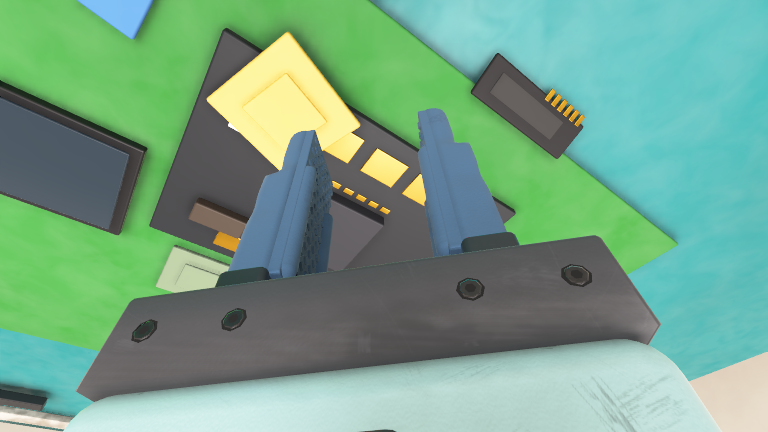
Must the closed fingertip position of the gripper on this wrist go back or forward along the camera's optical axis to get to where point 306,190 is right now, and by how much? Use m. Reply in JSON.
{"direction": "back", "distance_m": 0.038}

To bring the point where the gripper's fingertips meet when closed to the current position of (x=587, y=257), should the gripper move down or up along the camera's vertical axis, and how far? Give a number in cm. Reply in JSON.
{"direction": "down", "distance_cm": 3.5}

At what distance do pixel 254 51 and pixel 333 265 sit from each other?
0.22 meters

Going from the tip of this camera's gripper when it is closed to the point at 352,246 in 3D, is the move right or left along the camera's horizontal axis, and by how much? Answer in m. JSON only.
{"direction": "left", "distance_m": 0.027}

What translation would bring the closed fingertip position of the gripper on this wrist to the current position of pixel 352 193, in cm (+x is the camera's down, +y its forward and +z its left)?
(0.7, 18.5, 2.5)

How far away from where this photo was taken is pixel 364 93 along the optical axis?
283 millimetres

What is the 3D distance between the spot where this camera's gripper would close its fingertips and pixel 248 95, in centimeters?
16.3

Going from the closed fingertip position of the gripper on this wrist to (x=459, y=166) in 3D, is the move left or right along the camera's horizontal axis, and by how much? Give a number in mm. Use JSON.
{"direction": "right", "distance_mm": 27}

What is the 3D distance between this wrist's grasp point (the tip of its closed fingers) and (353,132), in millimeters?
153

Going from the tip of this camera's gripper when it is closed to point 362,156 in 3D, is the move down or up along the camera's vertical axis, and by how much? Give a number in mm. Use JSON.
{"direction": "up", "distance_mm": 24}

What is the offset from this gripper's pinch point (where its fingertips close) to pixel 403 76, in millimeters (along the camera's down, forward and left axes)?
(-80, 125, -20)

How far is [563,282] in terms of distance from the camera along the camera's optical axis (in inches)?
2.35

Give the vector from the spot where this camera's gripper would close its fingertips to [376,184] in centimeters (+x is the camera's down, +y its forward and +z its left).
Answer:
(-0.1, 18.1, 0.2)

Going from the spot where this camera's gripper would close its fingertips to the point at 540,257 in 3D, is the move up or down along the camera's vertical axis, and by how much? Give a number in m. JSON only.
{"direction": "down", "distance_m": 0.035}

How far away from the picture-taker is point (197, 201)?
1.080 ft

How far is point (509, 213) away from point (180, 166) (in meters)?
0.31

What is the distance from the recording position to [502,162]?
33.0cm

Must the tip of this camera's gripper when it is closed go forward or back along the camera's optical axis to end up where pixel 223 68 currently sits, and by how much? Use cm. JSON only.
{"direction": "forward", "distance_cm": 10.9}

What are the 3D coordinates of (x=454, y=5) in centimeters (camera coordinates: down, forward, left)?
(-14.9, 25.2, -5.0)
